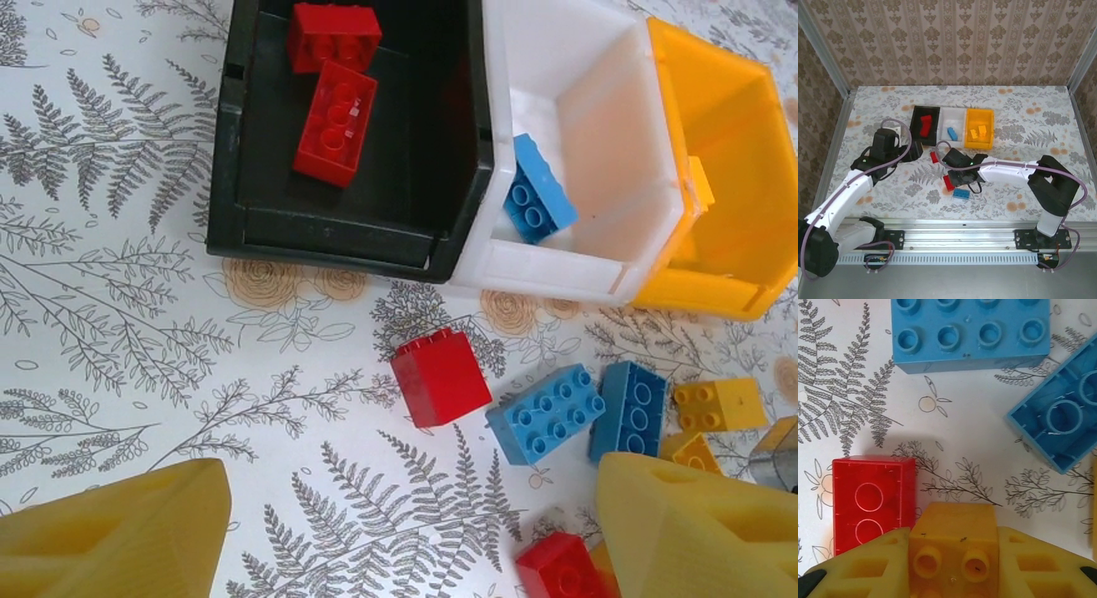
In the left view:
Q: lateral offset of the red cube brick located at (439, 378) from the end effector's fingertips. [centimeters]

right 1.5 cm

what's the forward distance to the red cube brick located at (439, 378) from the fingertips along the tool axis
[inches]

approximately 5.0 in

